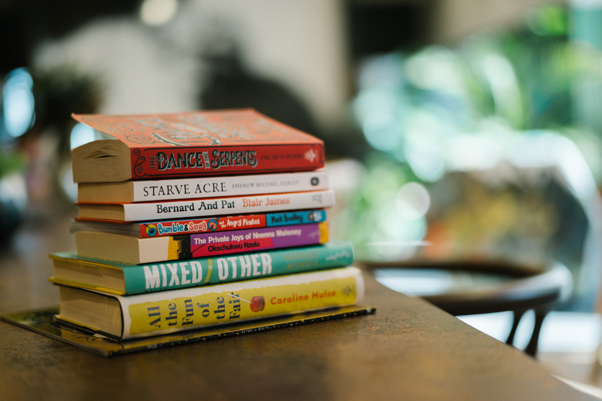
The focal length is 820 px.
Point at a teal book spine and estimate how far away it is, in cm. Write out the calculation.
Pixel: (229, 267)
Edges: (58, 255), (352, 255)
Apparent span = 352 − 58 = 294 px
True span ≈ 24.5 cm
Distance = focal length × true span ÷ apparent span = 820 × 24.5 ÷ 294 = 68.3 cm
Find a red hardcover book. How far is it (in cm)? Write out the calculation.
Pixel: (193, 146)
Edges: (74, 150), (323, 143)
Apparent span = √((323 − 74)² + (150 − 143)²) = 249 px
True span ≈ 21.4 cm
Distance = focal length × true span ÷ apparent span = 820 × 21.4 ÷ 249 = 70.5 cm
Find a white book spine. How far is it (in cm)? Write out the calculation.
Pixel: (228, 206)
Edges: (125, 213), (333, 198)
Apparent span = √((333 − 125)² + (213 − 198)²) = 209 px
True span ≈ 17.6 cm
Distance = focal length × true span ÷ apparent span = 820 × 17.6 ÷ 209 = 69.1 cm
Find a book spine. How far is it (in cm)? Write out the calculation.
Pixel: (238, 301)
Edges: (124, 318), (363, 283)
Apparent span = √((363 − 124)² + (318 − 283)²) = 242 px
True span ≈ 19.9 cm
Distance = focal length × true span ÷ apparent span = 820 × 19.9 ÷ 242 = 67.4 cm
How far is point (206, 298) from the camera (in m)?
0.66
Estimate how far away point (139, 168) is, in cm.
65.1
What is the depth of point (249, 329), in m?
0.67
